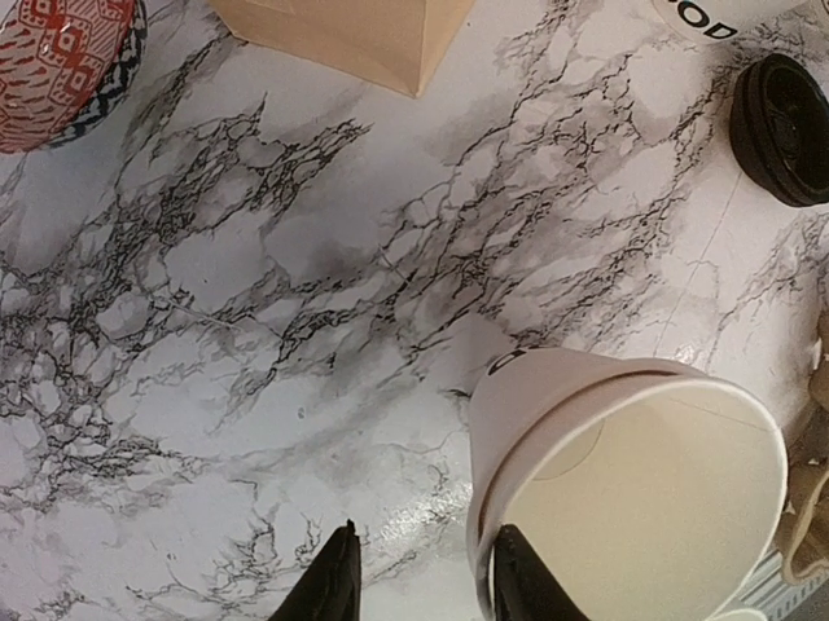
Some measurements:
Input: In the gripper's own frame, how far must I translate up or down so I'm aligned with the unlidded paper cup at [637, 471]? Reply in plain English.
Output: The gripper should go 2.9 cm down.
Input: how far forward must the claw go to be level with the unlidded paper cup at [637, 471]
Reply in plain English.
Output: About 4.9 cm, forward only.
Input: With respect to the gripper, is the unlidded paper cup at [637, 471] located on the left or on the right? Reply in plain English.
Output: Right, judging by the image.
